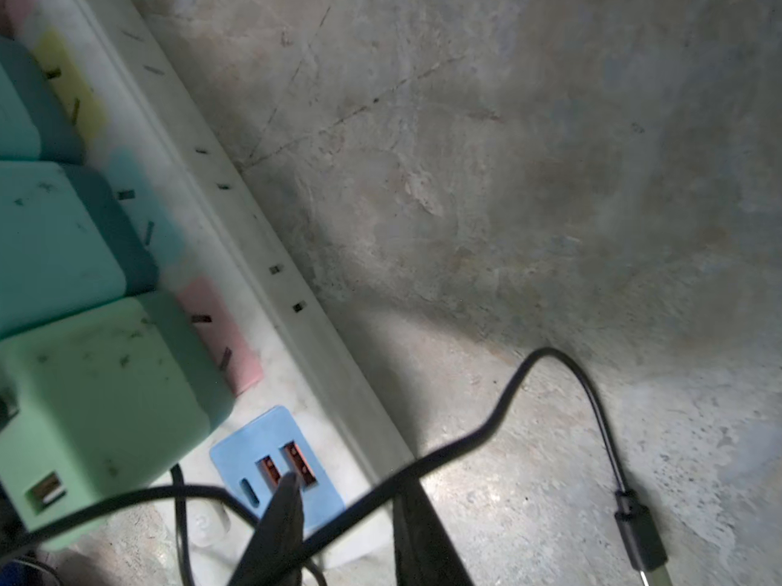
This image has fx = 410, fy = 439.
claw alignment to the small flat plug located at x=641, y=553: 9 cm to the right, 4 cm down
